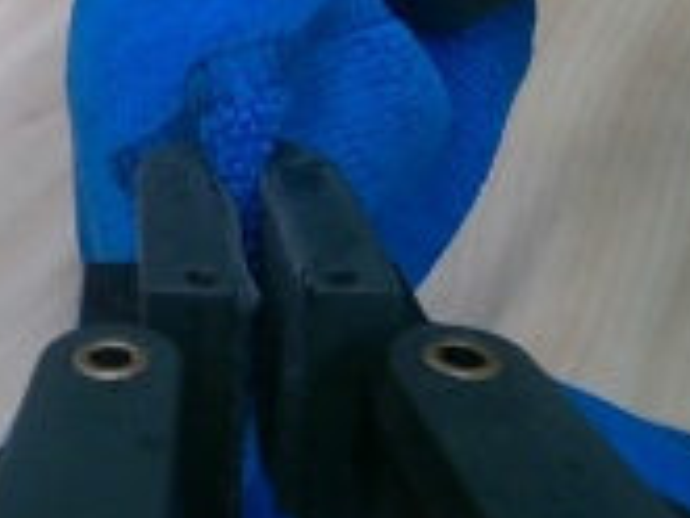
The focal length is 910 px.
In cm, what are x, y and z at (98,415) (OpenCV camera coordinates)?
(-1.7, 1.1, 6.1)

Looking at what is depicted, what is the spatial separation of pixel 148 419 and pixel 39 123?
227 millimetres

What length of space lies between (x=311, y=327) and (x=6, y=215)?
0.636 feet

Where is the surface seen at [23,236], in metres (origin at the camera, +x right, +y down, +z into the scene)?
(-0.090, -0.006, 0.244)

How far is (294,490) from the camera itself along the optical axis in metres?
0.08

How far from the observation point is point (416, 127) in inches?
4.88

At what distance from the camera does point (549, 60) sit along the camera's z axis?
321mm

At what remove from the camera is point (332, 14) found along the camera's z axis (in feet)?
0.40

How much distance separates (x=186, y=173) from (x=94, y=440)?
4.1 cm

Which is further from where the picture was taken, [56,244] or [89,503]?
[56,244]

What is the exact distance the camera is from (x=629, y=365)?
0.26m

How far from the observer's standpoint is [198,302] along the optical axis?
0.07 meters

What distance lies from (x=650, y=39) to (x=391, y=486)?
0.965ft

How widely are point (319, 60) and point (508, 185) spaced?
17.7 cm

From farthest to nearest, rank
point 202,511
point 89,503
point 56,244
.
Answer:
point 56,244
point 202,511
point 89,503

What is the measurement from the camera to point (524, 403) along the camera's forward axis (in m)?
0.07

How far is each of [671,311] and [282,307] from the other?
0.21 metres

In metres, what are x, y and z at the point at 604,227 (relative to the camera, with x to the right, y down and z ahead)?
(0.071, -0.010, 0.282)

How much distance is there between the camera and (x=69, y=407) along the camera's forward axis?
0.06 m

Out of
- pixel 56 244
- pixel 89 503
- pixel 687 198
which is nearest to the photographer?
pixel 89 503

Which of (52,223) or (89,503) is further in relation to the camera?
(52,223)

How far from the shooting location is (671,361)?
261 mm
